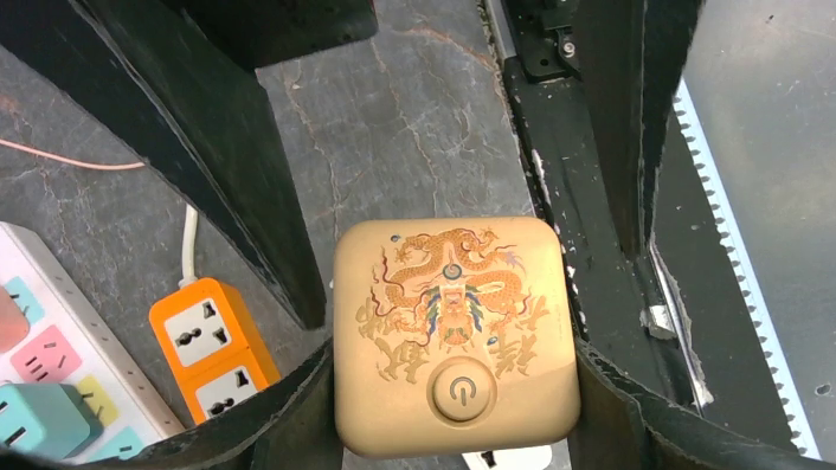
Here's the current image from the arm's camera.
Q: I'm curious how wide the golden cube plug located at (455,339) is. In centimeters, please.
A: Approximately 5 centimeters.
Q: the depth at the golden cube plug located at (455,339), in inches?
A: Approximately 5 inches.
